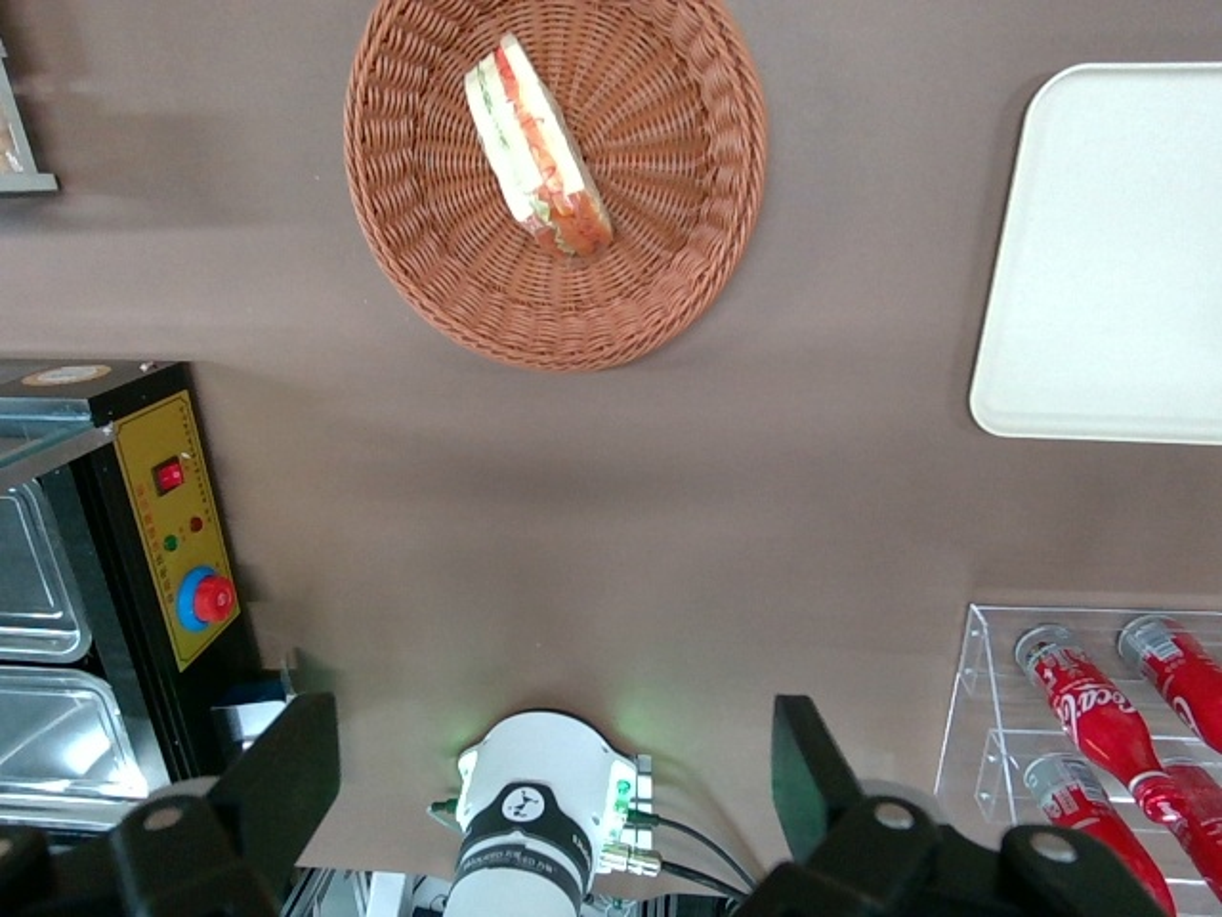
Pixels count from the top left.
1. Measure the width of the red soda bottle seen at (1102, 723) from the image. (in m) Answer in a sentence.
For the red soda bottle seen at (1102, 723), the width is 0.055 m.
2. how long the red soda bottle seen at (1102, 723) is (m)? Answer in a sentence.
The overall length of the red soda bottle seen at (1102, 723) works out to 0.186 m.
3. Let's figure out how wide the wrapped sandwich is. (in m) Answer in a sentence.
A gripper closing on the wrapped sandwich needs an opening of about 0.053 m.
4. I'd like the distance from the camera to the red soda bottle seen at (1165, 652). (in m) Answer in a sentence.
Looking through the camera, the red soda bottle seen at (1165, 652) is about 0.609 m away.
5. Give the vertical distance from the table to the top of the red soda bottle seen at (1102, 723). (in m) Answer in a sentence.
The top of the red soda bottle seen at (1102, 723) is 0.193 m above the table.
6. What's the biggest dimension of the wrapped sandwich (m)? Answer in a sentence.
A ruler laid along the wrapped sandwich would read about 0.147 m.
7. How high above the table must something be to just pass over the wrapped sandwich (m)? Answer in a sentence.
Measured up from the table, the highest point of the wrapped sandwich is at 0.123 m.
